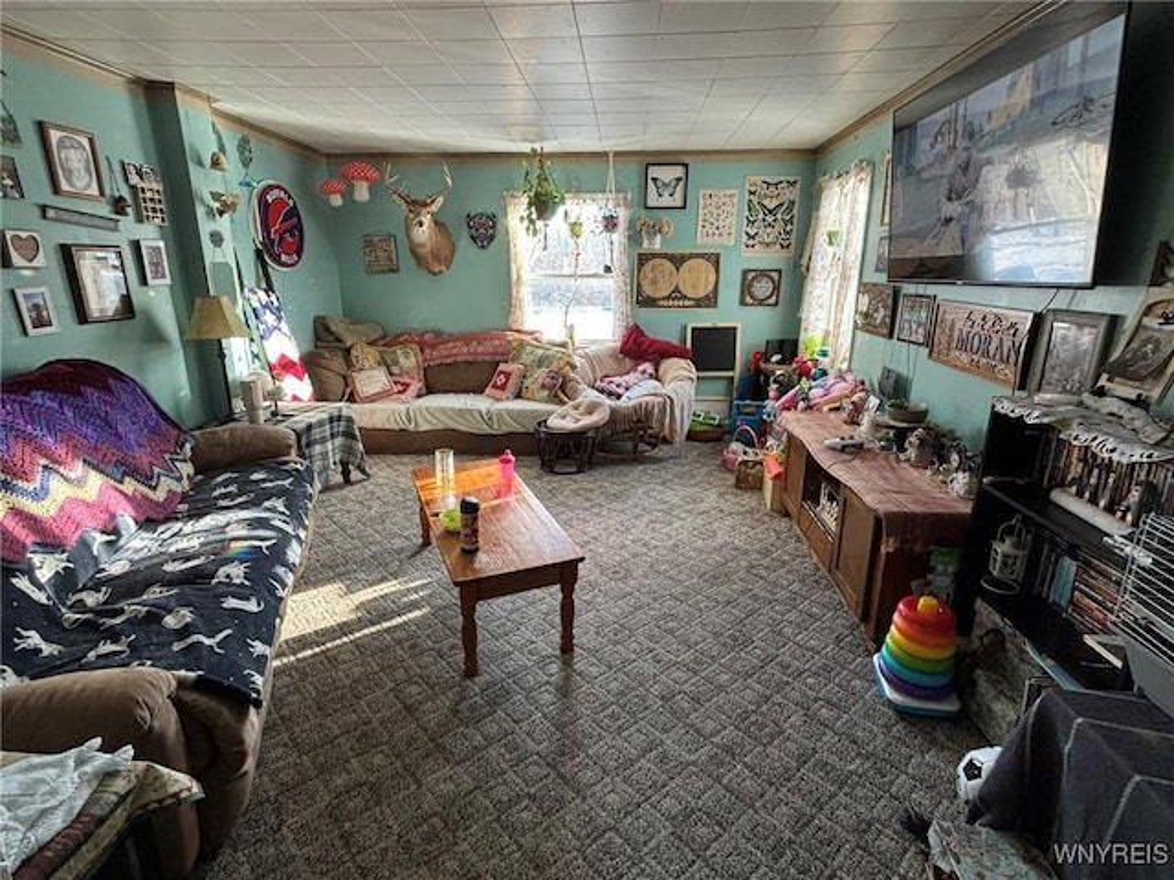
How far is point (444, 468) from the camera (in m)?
2.771
